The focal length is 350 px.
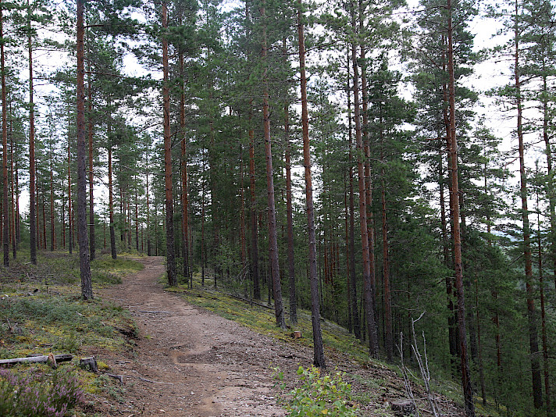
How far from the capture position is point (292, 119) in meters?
17.8

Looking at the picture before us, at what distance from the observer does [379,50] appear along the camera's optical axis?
1374 cm

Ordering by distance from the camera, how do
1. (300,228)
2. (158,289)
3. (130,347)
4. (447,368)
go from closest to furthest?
(130,347) → (158,289) → (447,368) → (300,228)

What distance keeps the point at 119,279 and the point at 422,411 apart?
1627 centimetres

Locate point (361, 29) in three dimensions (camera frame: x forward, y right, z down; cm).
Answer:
(1289, 305, -658)

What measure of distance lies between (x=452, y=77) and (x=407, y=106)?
101 inches

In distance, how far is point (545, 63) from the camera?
14.8 m

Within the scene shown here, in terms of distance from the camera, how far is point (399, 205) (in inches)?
659

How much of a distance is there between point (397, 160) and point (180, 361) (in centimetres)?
1093

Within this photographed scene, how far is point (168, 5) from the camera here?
17895 mm

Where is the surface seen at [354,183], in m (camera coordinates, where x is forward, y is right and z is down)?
(21.80, 4.77, -1.58)

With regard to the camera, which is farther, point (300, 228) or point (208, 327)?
point (300, 228)

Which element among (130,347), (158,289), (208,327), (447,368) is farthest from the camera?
(447,368)

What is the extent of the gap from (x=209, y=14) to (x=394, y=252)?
53.4ft

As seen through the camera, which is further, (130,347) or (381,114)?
(381,114)

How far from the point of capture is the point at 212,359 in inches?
372

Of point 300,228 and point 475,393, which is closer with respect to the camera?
point 475,393

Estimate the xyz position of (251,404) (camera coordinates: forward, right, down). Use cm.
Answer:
(657, -50, 365)

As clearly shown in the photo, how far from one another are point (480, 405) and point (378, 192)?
11.2 meters

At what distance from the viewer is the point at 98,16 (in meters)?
12.3

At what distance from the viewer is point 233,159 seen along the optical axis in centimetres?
2272

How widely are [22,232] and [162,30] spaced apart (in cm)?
4126

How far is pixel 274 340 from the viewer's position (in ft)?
40.0
